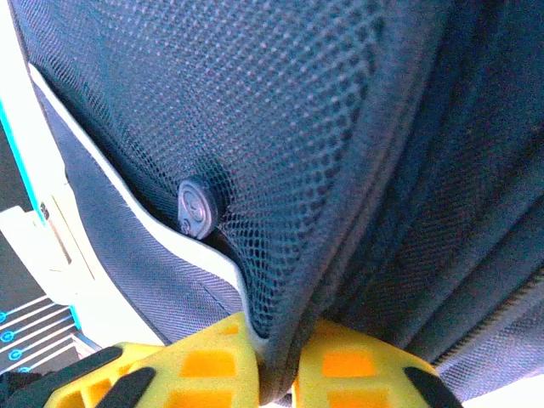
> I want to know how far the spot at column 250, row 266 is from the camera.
7.7 cm
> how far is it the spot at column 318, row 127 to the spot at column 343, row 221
1.8 cm
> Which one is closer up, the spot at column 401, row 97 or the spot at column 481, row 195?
The spot at column 401, row 97
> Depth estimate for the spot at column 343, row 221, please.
6.1 cm
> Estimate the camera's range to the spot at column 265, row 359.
7.0 cm
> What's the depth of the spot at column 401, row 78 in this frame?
5.2 cm
